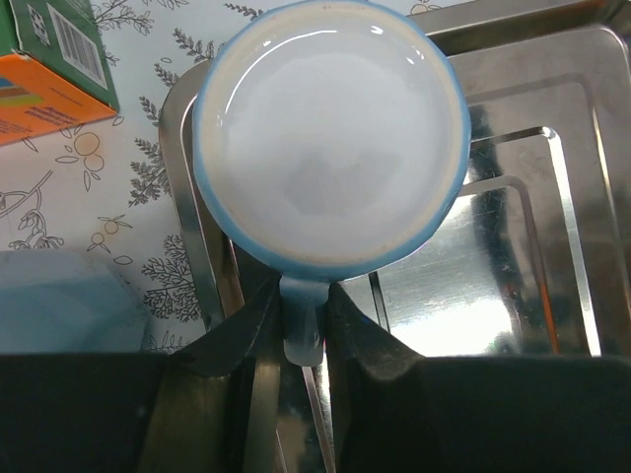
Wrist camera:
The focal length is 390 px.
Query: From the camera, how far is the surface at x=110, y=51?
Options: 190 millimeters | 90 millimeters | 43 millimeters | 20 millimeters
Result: 190 millimeters
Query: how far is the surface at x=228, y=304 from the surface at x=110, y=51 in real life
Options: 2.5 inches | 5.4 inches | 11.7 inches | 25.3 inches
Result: 5.4 inches
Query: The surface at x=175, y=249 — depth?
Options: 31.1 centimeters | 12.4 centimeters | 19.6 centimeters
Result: 19.6 centimeters
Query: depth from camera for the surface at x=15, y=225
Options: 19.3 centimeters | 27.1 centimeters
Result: 19.3 centimeters
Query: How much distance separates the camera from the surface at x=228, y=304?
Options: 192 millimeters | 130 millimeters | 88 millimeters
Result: 192 millimeters
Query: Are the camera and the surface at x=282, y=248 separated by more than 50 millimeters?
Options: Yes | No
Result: Yes
